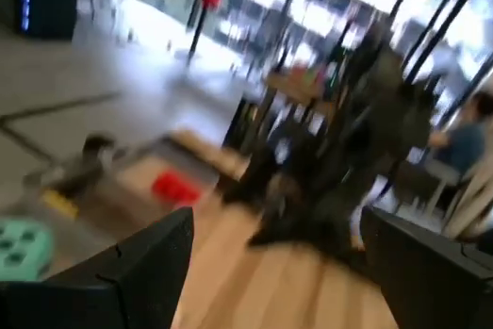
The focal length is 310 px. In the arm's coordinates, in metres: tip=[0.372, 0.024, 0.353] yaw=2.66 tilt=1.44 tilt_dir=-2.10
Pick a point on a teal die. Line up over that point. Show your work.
Teal die: pixel (4, 253)
Spot straight below the gripper: below the image
Gap right in the image ≈ -0.198 m
Gap up in the image ≈ 0.161 m
Image right, in the arm's axes = (cos(yaw), sin(yaw)) = (cos(2.66), sin(2.66)) = (-0.886, 0.463)
Image up, in the arm's axes = (-sin(yaw), cos(yaw)) = (-0.463, -0.886)
Move = gap right × image right + gap up × image up = -0.198 × (-0.886, 0.463) + 0.161 × (-0.463, -0.886) = (0.101, -0.234) m
Goal = tip + move = (0.372, 0.024) + (0.101, -0.234) = (0.473, -0.210) m
Distance to move = √(0.101² + (-0.234)²) = 0.255 m
Lined up before moving (within 0.02 m)? 0.255 ≥ 0.02, so no
